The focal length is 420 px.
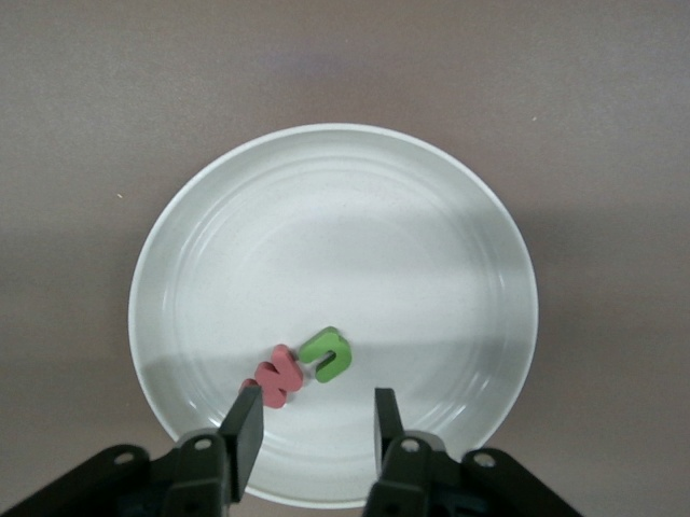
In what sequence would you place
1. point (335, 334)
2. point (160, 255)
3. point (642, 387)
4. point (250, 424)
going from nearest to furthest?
point (250, 424), point (160, 255), point (335, 334), point (642, 387)

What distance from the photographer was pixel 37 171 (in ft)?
0.666

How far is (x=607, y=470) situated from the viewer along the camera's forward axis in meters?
0.257

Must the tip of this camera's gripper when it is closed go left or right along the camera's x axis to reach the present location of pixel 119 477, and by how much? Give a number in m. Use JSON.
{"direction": "left", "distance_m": 0.045}

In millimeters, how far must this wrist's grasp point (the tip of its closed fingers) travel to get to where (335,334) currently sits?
57

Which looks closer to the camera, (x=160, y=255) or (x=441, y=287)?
(x=160, y=255)

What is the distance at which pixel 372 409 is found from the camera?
234 mm

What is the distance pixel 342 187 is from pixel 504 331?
111mm

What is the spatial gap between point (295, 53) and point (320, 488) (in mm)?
228

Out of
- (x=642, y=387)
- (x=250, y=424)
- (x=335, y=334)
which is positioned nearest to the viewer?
(x=250, y=424)

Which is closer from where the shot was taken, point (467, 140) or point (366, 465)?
point (467, 140)

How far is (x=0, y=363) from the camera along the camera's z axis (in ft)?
0.732

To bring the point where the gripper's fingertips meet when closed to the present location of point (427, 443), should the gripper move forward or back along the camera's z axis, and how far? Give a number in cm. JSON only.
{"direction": "back", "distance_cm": 4.6}

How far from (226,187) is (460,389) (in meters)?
0.161

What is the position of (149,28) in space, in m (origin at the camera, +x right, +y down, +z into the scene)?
(-0.092, -0.108, 0.192)

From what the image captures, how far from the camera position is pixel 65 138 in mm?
200

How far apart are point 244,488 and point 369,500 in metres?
0.062

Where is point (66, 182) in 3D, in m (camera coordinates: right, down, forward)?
(-0.140, -0.039, 0.205)

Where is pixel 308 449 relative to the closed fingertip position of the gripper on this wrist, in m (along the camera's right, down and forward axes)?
(-0.011, 0.048, 0.071)

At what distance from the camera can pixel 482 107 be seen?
0.682 feet

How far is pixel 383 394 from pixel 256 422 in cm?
4.8

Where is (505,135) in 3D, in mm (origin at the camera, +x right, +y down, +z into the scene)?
(80, -64, 211)

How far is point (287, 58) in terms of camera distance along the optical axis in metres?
0.198

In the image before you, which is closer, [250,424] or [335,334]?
[250,424]

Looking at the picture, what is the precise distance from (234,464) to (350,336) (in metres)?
0.109

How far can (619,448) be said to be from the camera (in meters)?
0.254

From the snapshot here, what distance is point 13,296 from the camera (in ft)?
0.707
